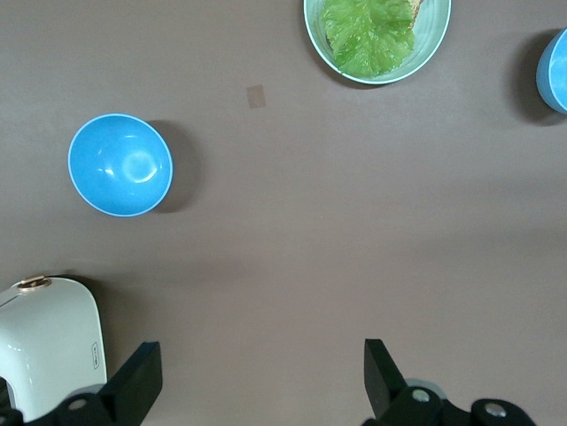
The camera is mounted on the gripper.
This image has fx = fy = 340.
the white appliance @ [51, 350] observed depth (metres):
0.434
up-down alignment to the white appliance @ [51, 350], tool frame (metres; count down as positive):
0.131
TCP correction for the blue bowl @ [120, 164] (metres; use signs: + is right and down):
[-0.231, -0.108]
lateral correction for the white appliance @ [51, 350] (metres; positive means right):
-0.289
